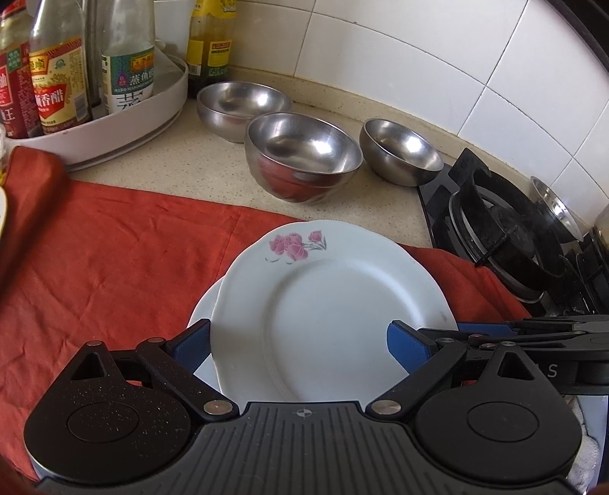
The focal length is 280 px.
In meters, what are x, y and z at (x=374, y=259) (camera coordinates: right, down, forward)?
(0.051, 0.002, 0.198)

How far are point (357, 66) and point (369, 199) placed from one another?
26.1cm

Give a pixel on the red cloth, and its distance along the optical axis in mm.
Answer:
[114,259], 192 mm

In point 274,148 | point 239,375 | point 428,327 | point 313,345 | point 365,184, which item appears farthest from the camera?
point 365,184

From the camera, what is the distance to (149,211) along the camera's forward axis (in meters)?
0.23

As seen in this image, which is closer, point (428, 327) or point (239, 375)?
point (239, 375)

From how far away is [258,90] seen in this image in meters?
0.33

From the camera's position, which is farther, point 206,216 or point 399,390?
point 206,216

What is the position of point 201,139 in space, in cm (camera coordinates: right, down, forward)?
(-12.5, -14.5, 31.3)

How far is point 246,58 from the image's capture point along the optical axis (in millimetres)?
390

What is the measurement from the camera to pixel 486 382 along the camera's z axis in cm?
6.3

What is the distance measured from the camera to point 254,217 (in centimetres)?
24.8

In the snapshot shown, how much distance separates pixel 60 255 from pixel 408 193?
39.3cm

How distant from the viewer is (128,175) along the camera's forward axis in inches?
9.85

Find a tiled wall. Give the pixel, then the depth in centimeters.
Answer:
(419, 57), 35.7 centimeters

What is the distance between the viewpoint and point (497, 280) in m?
0.25

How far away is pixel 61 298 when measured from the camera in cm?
15.8

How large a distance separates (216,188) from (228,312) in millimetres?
164

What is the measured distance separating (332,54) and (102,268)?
0.44 m
